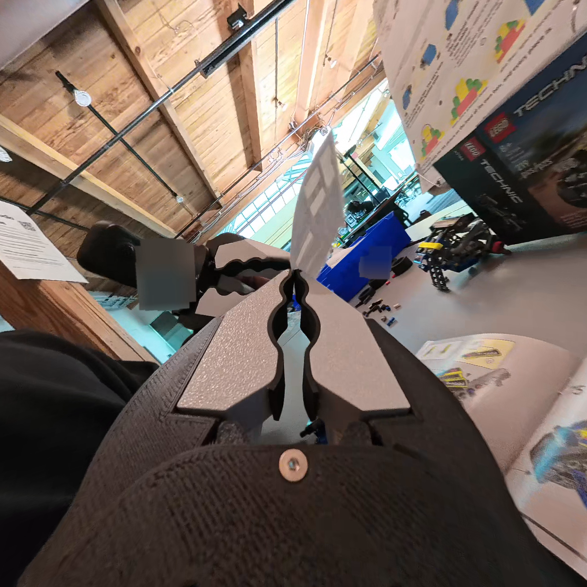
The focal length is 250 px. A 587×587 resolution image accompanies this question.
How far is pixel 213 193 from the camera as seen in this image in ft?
16.148

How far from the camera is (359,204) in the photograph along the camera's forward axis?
406.7 cm

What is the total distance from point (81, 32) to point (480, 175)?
3199mm

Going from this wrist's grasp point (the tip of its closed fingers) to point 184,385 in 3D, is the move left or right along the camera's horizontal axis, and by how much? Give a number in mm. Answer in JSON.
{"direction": "left", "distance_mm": 31}

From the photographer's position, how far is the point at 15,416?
203 mm

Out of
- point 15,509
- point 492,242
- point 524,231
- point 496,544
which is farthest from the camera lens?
point 492,242

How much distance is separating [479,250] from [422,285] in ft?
0.334

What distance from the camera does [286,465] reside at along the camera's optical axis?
51 millimetres

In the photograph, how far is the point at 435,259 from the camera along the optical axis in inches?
13.28

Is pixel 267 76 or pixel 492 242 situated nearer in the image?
pixel 492 242

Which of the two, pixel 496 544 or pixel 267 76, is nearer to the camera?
pixel 496 544

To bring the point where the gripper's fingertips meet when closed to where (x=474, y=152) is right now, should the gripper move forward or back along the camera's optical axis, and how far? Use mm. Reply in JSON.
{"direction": "forward", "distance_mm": 100}

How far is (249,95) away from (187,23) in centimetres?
131.6

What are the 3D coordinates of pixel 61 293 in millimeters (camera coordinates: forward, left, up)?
(873, 823, 1)

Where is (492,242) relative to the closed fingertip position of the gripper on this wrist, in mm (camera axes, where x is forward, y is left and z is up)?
(166, -257, 52)

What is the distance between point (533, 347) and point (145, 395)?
217 mm

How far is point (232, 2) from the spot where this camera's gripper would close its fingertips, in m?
3.923

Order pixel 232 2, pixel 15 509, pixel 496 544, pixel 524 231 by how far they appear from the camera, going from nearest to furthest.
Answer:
pixel 496 544 → pixel 15 509 → pixel 524 231 → pixel 232 2

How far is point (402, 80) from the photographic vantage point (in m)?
0.460

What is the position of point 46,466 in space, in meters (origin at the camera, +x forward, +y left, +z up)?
(0.197, 0.197, -0.138)

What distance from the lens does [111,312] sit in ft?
15.371

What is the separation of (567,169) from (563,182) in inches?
0.47

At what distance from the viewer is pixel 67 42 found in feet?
6.378

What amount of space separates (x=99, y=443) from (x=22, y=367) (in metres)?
0.112

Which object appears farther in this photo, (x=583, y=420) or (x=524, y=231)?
(x=524, y=231)

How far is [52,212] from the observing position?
2963 millimetres

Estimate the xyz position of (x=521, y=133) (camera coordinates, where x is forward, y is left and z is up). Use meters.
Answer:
(0.212, -0.196, 0.138)
